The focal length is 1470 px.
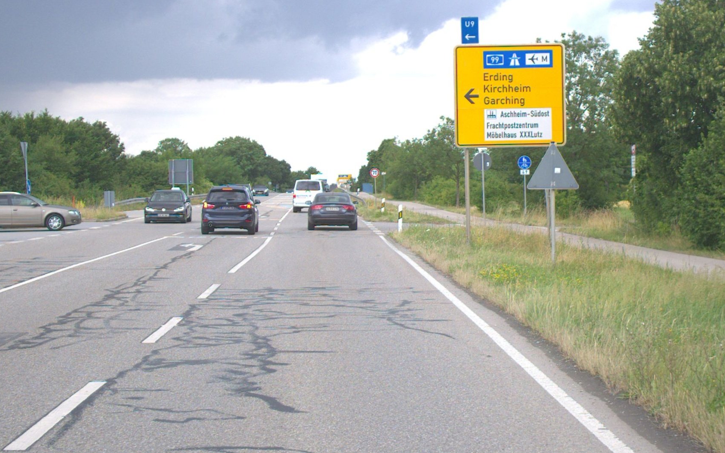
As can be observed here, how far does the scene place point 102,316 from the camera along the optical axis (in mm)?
17182

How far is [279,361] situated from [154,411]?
9.34 ft

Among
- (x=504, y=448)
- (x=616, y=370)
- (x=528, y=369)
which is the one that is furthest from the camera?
(x=528, y=369)

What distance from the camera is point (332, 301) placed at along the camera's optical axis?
1947 cm

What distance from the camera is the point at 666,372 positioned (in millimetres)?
10373

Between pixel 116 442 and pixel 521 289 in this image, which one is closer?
pixel 116 442

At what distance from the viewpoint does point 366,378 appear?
1167cm

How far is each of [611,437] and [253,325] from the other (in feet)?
24.9

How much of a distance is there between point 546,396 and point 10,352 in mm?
5316

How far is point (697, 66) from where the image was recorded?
41183 millimetres

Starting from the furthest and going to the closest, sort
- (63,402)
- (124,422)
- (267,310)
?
(267,310), (63,402), (124,422)

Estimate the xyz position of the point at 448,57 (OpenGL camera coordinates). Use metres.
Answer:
(2.02, 3.95, -34.34)

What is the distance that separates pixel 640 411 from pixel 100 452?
12.3 feet

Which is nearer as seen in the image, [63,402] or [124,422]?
[124,422]

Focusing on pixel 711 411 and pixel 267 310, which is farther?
pixel 267 310

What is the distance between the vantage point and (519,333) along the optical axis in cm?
1525

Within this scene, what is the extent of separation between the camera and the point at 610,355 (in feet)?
39.1

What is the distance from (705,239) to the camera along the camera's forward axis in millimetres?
37185

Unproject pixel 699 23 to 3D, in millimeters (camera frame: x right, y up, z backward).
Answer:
(9727, 5815, -42229)

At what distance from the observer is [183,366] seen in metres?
12.5

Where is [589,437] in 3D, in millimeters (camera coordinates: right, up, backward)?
(1390, -1283, -8976)

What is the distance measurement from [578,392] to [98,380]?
3.72m

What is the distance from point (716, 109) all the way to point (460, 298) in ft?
78.2
